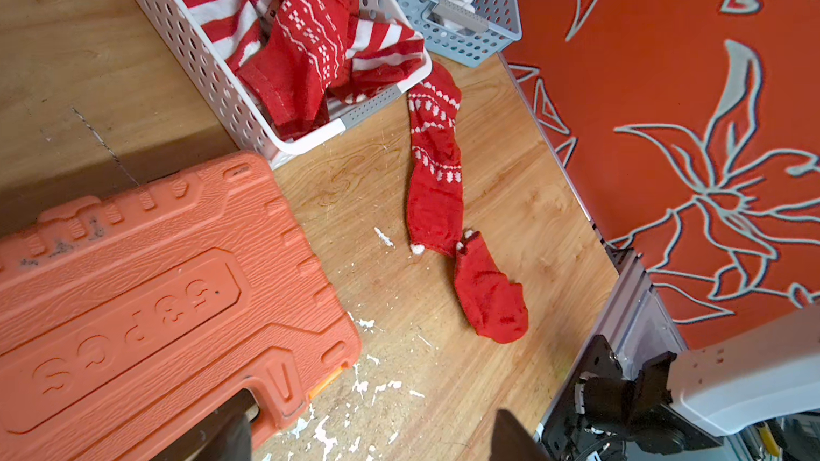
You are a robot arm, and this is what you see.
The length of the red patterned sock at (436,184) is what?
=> roughly 244 millimeters
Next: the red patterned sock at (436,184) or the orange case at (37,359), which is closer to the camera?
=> the orange case
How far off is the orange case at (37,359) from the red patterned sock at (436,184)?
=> roughly 383 millimeters
